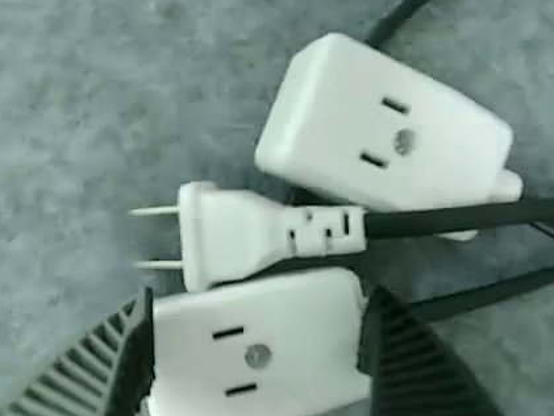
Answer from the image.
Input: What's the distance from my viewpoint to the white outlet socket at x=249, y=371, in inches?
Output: 4.9
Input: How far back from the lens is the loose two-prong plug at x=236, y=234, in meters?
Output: 0.126
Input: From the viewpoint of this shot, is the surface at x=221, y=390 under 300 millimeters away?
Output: yes
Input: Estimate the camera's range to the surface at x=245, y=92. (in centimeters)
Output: 14.7
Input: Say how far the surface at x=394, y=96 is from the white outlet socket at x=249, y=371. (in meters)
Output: 0.064
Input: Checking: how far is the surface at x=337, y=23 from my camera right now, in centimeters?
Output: 15.0
